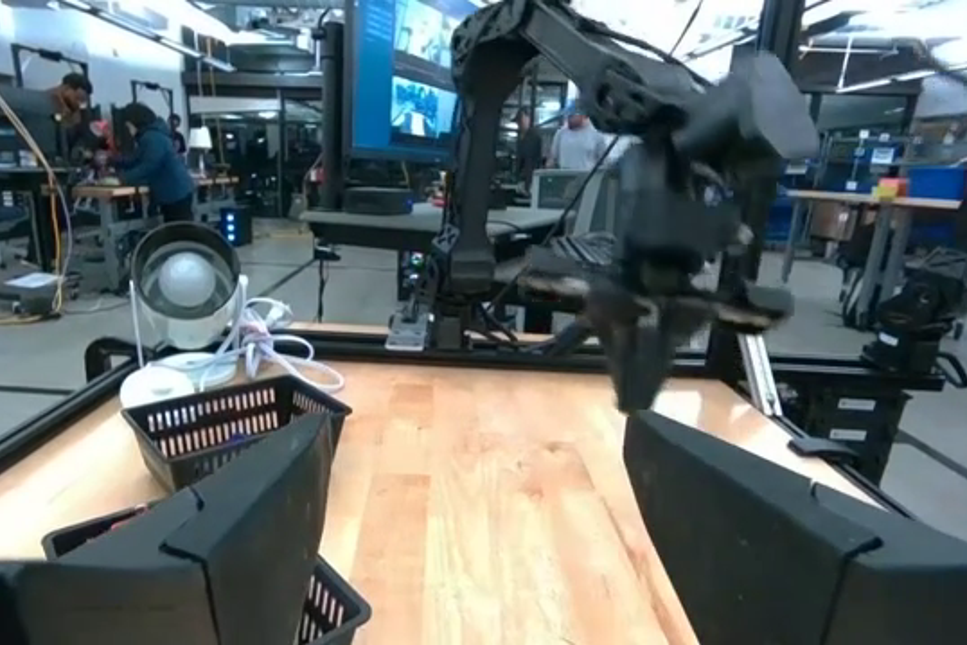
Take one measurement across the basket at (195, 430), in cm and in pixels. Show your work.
Real span: about 15.9 cm
Opposite edges: (142, 452), (340, 403)
Apparent span = sqrt((340 - 142)^2 + (452 - 403)^2) = 204 px
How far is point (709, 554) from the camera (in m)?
0.081
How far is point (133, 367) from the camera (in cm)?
68.8
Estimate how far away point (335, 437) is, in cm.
49.4
